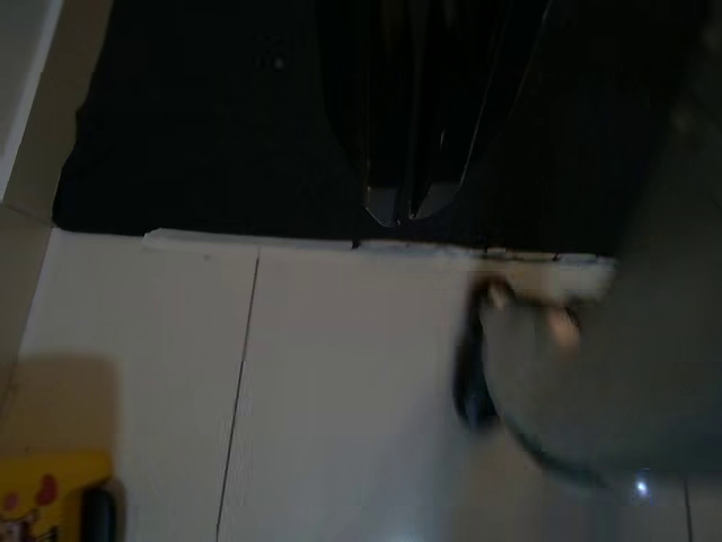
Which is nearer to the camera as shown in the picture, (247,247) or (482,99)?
(482,99)

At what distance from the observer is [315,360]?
585 mm

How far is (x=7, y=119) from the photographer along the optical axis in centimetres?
54.5

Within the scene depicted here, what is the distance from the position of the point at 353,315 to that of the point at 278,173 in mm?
223

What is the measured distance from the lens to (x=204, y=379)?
23.34 inches

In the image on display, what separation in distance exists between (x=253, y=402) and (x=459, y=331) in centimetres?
28.5

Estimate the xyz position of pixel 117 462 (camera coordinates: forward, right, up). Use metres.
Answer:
(0.577, -0.319, -0.240)

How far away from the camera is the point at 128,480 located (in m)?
0.571

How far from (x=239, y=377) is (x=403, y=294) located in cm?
24.3

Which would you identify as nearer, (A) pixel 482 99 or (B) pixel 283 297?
(A) pixel 482 99

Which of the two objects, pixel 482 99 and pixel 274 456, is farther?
pixel 274 456

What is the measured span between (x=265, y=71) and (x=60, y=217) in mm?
355

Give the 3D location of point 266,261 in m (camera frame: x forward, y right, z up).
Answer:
(0.616, -0.131, 0.023)

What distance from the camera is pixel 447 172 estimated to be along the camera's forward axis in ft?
0.265

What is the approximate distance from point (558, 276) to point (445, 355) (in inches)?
7.14

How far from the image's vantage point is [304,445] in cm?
57.0

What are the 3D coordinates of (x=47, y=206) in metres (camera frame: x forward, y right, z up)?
(0.615, -0.438, 0.101)

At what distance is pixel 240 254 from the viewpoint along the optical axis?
61.8cm

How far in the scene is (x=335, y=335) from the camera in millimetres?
589

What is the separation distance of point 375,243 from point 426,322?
128 millimetres

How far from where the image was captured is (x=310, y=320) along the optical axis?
59.6cm
